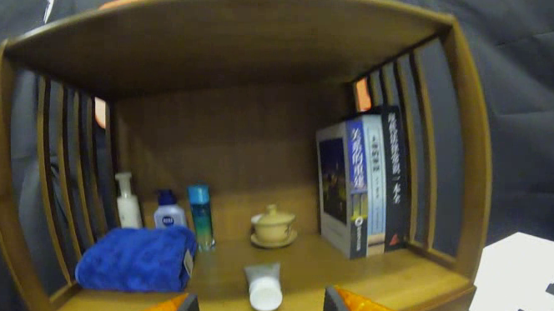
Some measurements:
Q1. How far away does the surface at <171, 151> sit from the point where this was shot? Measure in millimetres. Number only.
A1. 573

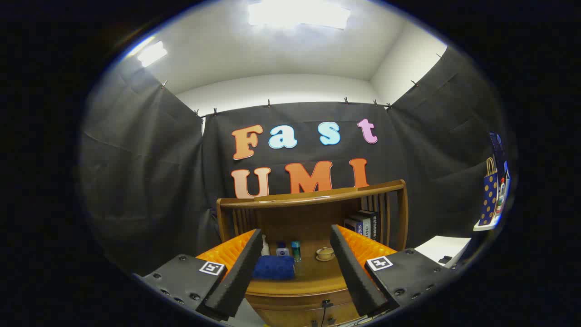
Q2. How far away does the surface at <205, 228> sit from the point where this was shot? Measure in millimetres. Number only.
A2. 976

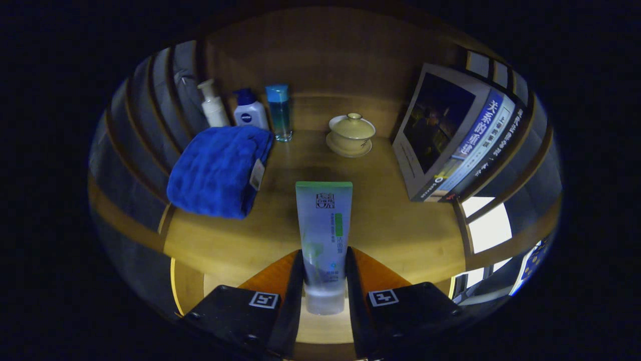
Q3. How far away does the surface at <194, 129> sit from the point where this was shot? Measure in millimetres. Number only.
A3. 254

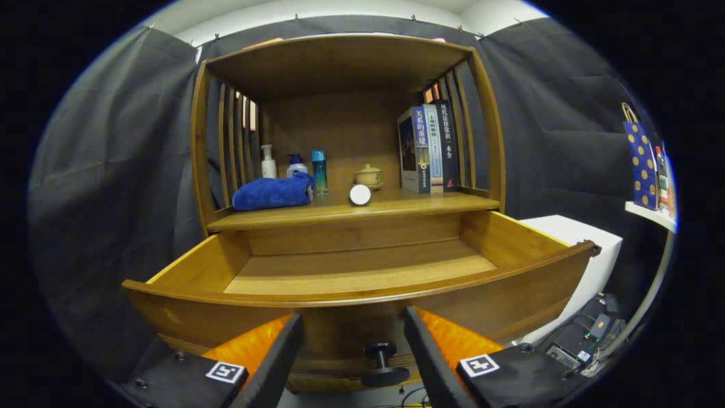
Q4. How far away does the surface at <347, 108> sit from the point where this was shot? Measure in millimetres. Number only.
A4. 688

